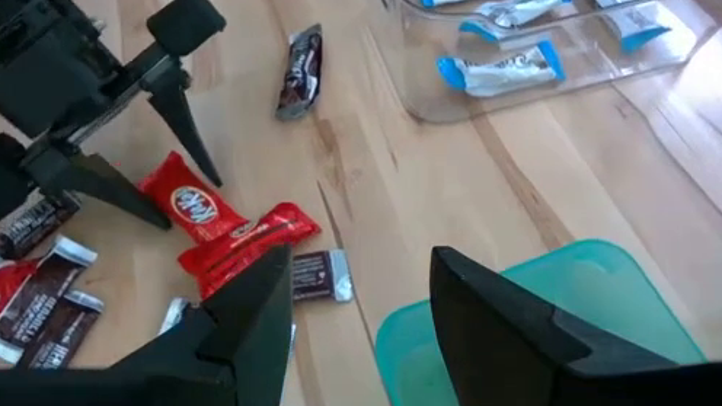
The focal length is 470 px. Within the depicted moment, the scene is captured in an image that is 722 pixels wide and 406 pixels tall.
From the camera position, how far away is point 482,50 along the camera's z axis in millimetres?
361

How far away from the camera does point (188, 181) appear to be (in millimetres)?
309

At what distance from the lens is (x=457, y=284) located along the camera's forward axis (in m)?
0.09

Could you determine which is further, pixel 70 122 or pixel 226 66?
pixel 226 66

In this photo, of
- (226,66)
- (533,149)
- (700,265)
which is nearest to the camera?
(700,265)

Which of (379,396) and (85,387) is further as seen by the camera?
(379,396)

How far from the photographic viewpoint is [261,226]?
282 millimetres

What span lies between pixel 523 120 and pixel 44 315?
0.34 m

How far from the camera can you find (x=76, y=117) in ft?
0.84

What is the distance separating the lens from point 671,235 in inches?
11.67

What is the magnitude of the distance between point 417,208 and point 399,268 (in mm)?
43

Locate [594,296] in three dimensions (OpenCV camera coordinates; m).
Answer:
(0.113, 0.045, 0.238)

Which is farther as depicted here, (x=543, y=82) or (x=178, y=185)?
(x=543, y=82)

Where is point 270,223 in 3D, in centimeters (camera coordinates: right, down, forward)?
(-5.6, 1.2, 28.4)

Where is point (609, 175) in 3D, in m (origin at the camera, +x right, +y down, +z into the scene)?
(0.161, -0.018, 0.318)

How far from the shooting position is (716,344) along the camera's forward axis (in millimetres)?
265

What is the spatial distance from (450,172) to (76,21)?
9.66 inches

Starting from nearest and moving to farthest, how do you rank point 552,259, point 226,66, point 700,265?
point 552,259 < point 700,265 < point 226,66

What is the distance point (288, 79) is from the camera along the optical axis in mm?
355

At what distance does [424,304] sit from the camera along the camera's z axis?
21.9 cm

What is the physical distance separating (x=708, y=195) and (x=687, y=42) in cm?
12.8

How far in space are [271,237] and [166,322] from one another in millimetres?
78

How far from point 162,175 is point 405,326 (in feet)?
0.64
